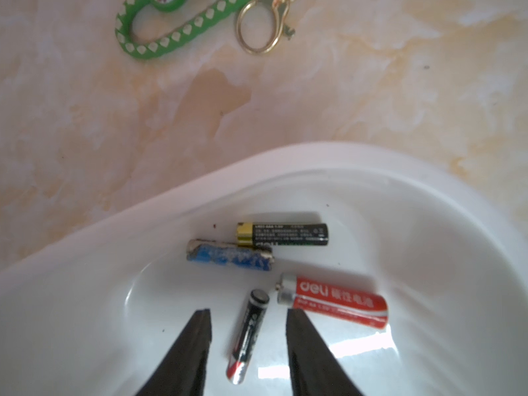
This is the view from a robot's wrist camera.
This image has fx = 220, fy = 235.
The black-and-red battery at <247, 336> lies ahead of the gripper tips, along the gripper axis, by 9 mm.
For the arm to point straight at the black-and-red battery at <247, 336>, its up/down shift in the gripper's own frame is 24 mm down.
